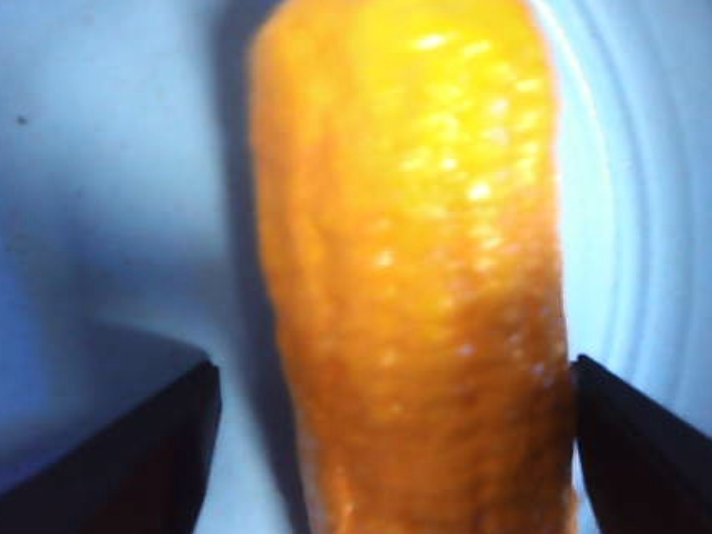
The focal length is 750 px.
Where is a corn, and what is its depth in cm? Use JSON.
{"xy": [418, 296], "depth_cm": 10.4}
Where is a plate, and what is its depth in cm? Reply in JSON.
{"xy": [55, 52], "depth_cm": 13.3}
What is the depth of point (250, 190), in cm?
14.4
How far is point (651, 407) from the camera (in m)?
0.102
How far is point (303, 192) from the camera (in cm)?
10.7
